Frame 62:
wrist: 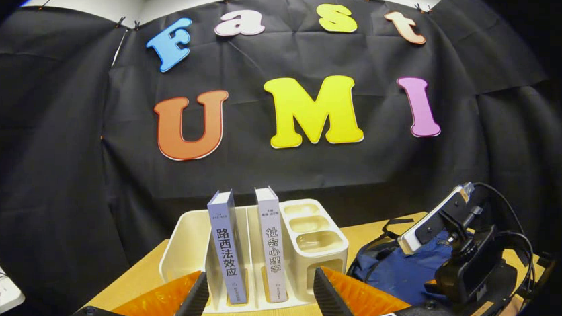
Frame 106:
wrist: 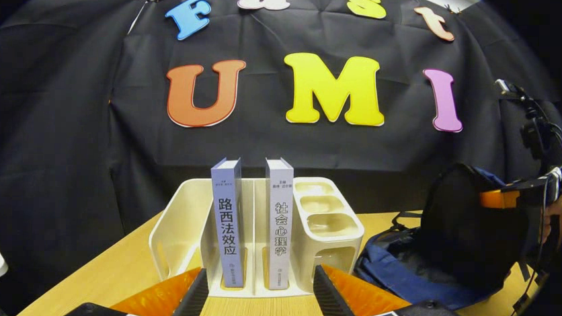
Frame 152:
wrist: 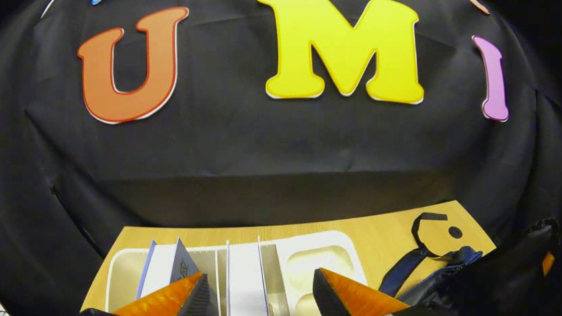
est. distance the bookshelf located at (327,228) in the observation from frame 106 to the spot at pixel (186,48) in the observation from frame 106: 85.5 cm
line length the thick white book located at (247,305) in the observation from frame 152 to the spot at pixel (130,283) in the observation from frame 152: 22.9 cm
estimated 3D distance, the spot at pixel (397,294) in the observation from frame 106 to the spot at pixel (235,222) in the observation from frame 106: 30.4 cm
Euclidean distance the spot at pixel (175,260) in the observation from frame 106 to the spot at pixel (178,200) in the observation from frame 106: 13.7 cm
